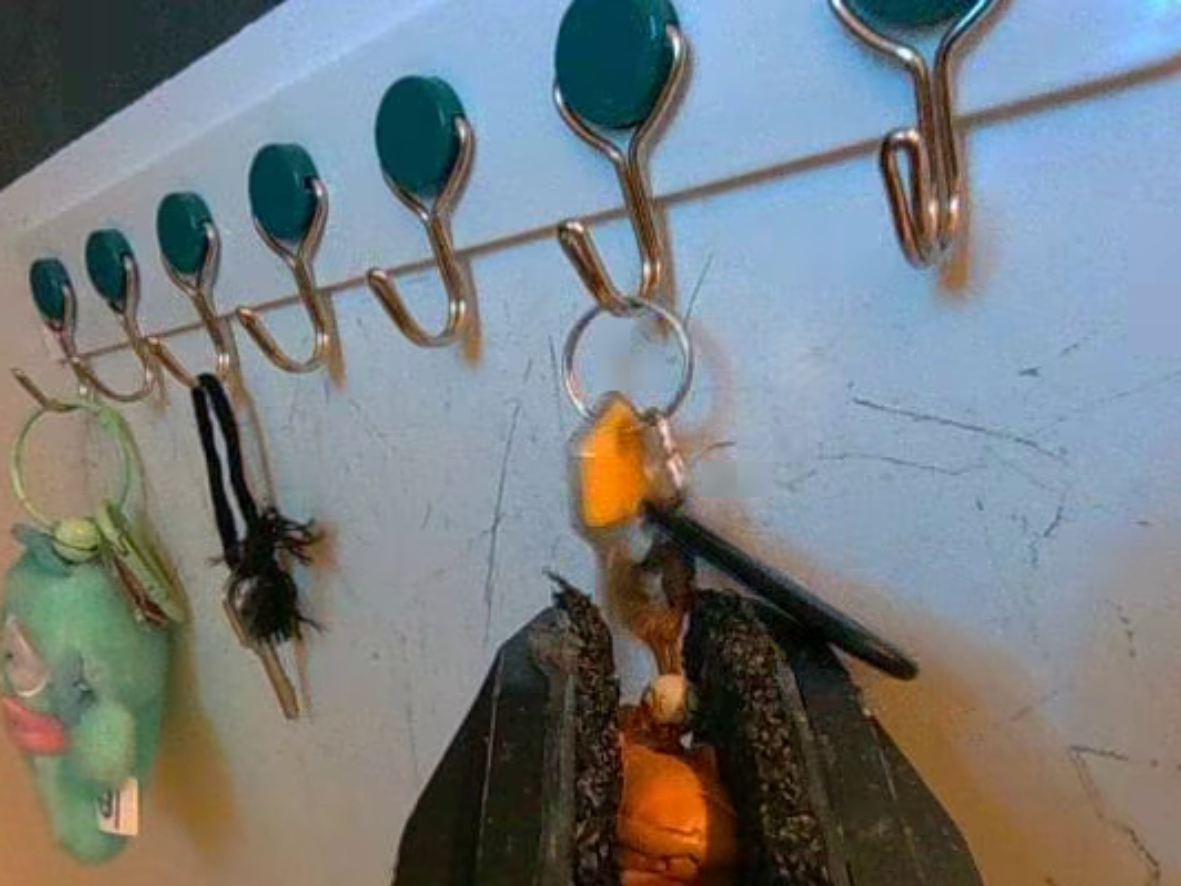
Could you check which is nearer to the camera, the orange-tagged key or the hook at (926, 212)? the hook
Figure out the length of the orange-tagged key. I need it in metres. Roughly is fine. 0.02 metres
